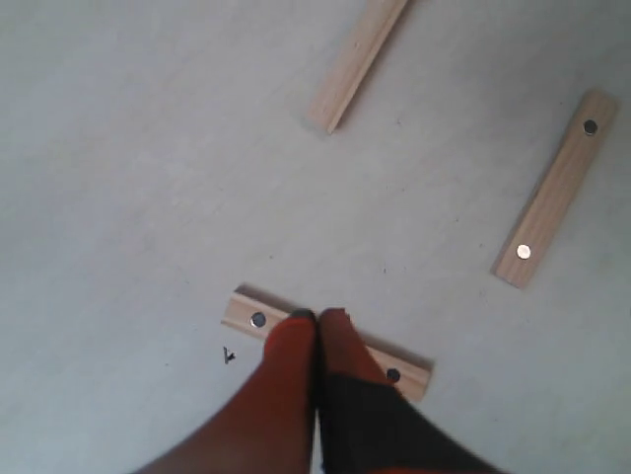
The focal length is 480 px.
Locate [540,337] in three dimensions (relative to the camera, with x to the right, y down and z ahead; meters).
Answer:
(0.119, 0.064, 0.258)

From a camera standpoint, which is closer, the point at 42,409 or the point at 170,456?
the point at 170,456

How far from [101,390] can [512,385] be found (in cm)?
21.2

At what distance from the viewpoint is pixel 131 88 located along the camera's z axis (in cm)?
25.6

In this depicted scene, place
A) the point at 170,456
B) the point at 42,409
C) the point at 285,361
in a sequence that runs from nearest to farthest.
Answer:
the point at 170,456 → the point at 285,361 → the point at 42,409

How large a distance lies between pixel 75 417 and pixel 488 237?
23.2cm

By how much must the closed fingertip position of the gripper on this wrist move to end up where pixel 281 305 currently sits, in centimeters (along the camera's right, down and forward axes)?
(-1.9, 1.5, 13.4)

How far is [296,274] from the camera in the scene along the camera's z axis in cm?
25.5

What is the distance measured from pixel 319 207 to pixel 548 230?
0.121 meters

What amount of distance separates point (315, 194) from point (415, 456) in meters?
0.200

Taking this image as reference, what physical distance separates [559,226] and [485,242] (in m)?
0.040

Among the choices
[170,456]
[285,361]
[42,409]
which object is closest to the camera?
[170,456]

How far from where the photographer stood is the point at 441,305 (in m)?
0.256

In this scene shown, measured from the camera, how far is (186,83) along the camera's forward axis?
258 mm

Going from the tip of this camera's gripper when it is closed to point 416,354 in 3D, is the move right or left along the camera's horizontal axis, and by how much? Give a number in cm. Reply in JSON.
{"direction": "right", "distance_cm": 5.2}

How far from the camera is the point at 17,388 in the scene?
24.8 cm

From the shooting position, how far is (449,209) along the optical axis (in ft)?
0.847

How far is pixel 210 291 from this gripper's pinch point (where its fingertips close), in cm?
14.5

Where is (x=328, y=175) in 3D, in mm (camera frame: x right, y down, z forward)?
(8, -21, 257)

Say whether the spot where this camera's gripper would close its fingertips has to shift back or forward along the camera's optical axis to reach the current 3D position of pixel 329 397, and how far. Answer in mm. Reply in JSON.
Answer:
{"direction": "back", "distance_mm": 36}

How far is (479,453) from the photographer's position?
25.5 centimetres

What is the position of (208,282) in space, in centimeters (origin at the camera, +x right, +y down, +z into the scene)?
(-5.5, 3.5, 25.3)

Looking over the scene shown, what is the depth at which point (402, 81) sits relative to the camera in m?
0.260

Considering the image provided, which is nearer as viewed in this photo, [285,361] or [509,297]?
[285,361]

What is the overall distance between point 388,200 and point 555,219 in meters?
0.088

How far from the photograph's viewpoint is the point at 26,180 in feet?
0.828
